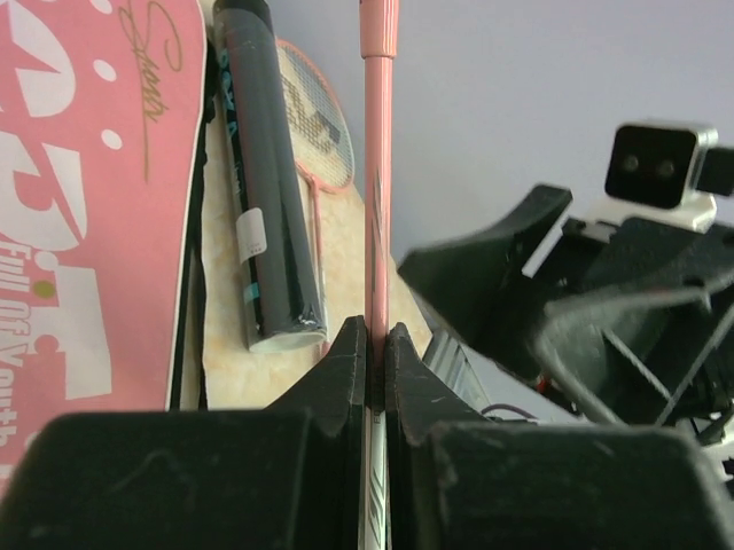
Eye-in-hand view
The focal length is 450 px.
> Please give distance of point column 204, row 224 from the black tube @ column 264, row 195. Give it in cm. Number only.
5.9
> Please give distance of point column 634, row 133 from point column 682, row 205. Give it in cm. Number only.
4.5
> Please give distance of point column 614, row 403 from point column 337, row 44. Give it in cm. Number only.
66.5
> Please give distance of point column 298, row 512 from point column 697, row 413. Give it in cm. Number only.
32.3
